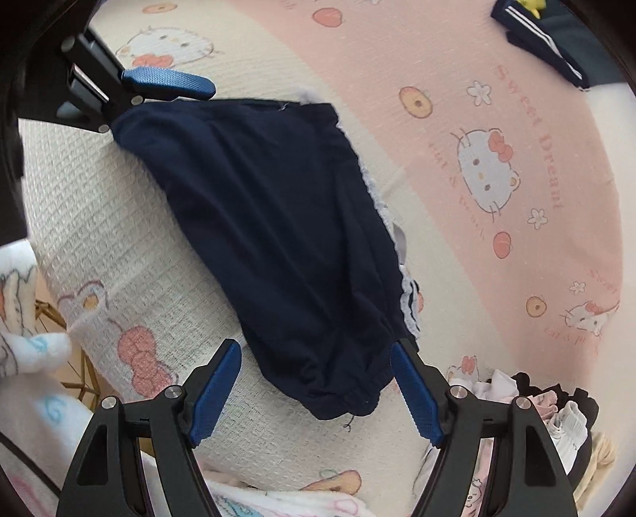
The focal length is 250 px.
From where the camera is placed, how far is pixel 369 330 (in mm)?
174

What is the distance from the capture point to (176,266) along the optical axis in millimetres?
121

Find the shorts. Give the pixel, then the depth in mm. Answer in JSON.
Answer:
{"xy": [278, 218], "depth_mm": 157}

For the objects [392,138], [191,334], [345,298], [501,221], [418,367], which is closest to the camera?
[418,367]

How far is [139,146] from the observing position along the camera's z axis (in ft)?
0.349

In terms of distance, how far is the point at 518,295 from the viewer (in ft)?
1.566

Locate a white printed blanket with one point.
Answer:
(24, 326)

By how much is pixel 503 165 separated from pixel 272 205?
490mm

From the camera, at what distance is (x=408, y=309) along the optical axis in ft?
0.673

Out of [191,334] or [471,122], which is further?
[471,122]

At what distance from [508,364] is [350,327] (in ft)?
1.626

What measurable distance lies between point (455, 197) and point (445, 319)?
198mm

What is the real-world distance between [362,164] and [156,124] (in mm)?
177

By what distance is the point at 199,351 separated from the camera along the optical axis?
0.119m

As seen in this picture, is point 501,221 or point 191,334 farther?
point 501,221

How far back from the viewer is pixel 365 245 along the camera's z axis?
19.1 cm

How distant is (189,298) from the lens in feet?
0.400

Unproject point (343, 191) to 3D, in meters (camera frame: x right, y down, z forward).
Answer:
(0.021, -0.067, 0.193)

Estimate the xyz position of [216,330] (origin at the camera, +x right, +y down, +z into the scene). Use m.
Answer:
(-0.057, 0.032, 0.127)
